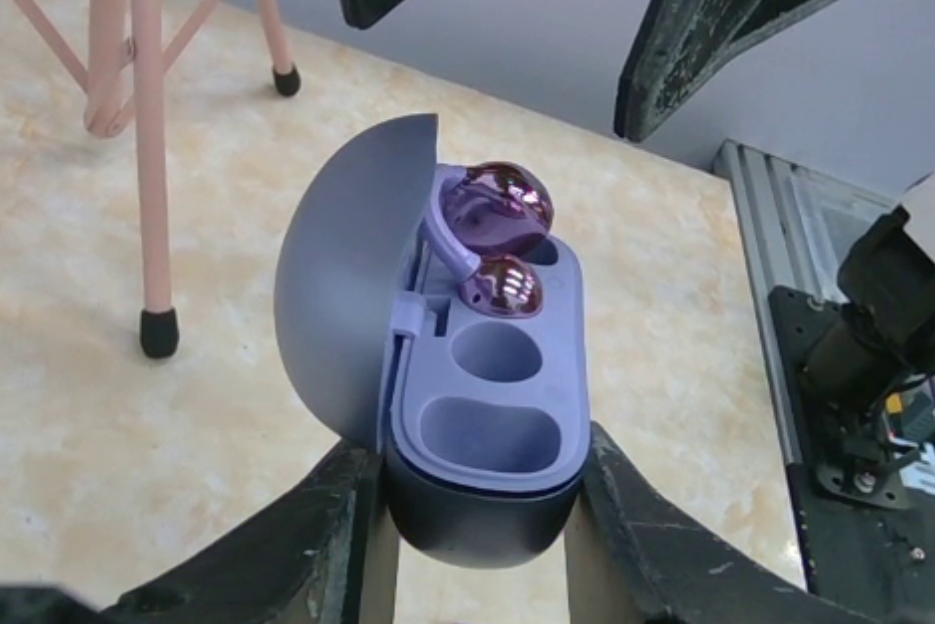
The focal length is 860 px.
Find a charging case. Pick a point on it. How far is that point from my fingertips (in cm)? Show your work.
Where the fingertips would meet: pixel (478, 443), depth ≈ 14.9 cm
Charging case: pixel (443, 385), depth ≈ 11.6 cm
Ahead = object depth - fingertip depth = 11.6 - 14.9 = -3.3 cm
Right of the fingertips ≈ -0.5 cm
Down from the fingertips ≈ -1.2 cm
Total distance = √(ahead² + right² + down²) = √((-3.3)² + (-0.5)² + (-1.2)²) = 3.5 cm
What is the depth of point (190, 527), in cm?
40.6
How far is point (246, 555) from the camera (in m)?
0.087
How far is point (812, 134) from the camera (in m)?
0.835
